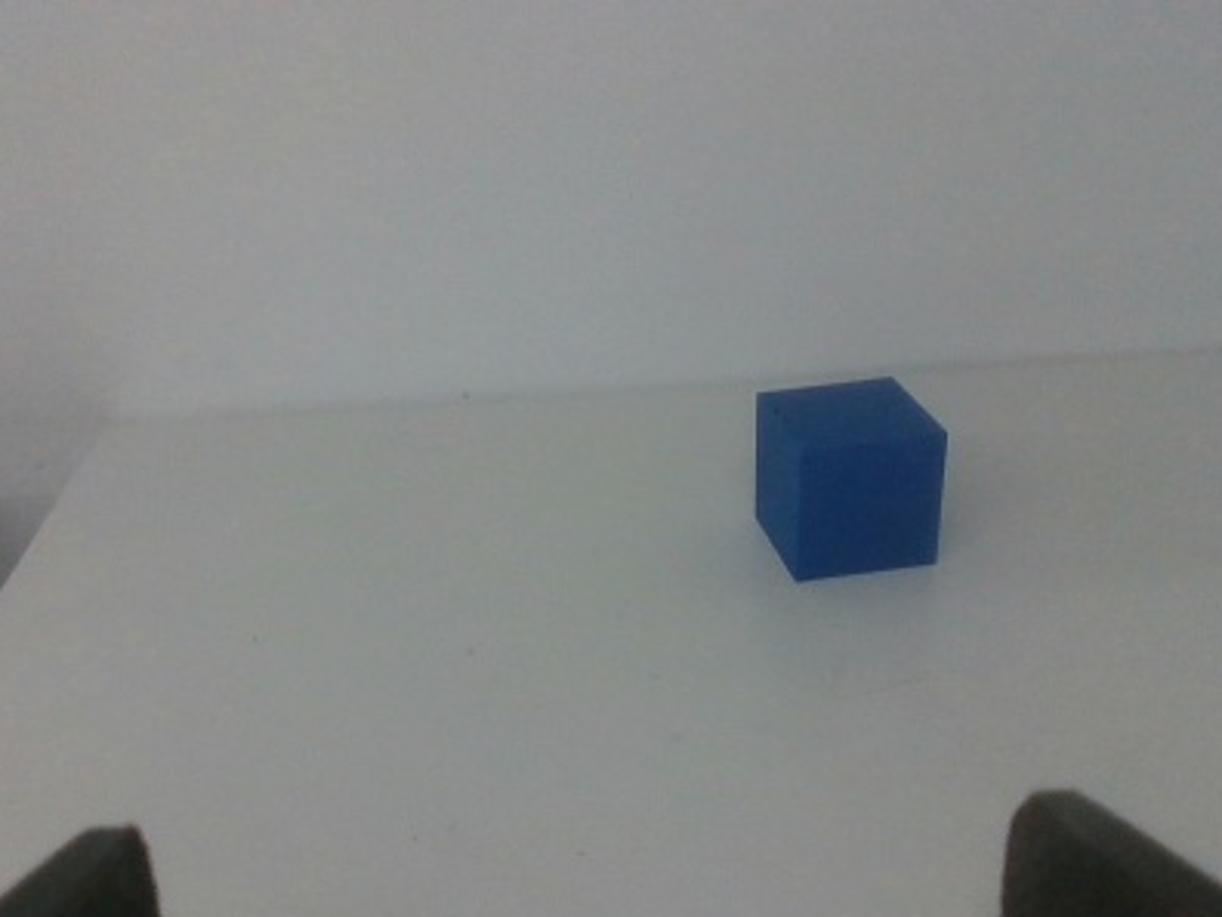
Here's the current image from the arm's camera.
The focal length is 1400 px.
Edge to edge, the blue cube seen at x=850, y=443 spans 2.5 inches.
